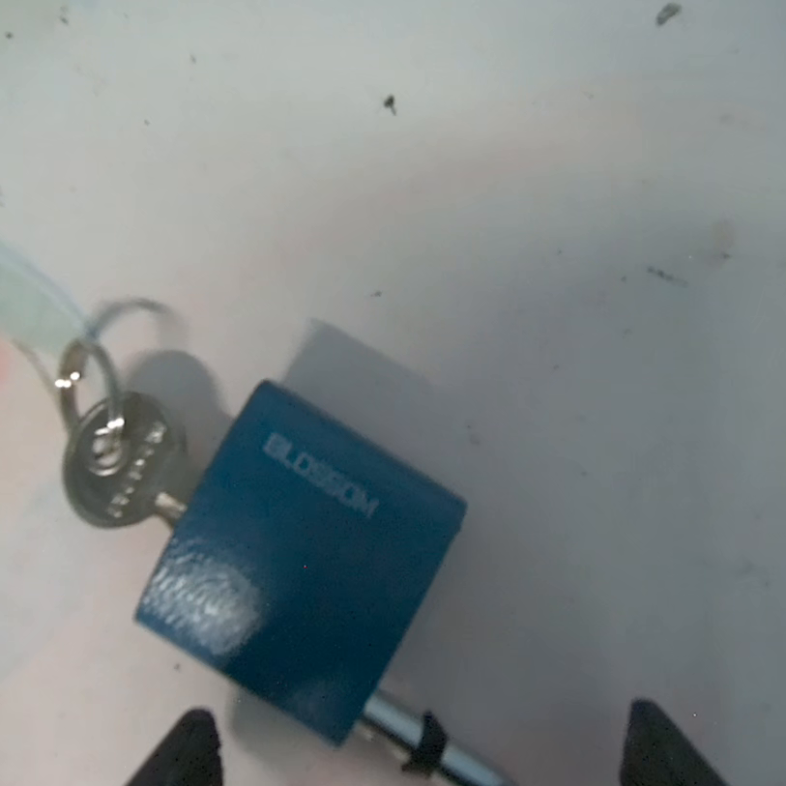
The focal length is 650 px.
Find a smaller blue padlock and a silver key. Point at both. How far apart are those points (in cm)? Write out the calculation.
Smaller blue padlock: pixel (313, 527), depth ~ 8.8 cm
Silver key: pixel (127, 467), depth ~ 10.3 cm
Offset across the image ~ 3.2 cm
Depth offset = 10.3 - 8.8 = 1.5 cm
Total distance = sqrt(offset across the image**2 + depth offset**2) = sqrt(3.2**2 + 1.5**2) = 3.5 cm
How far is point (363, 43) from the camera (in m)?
0.10
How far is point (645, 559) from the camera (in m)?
0.10
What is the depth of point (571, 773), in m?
0.10
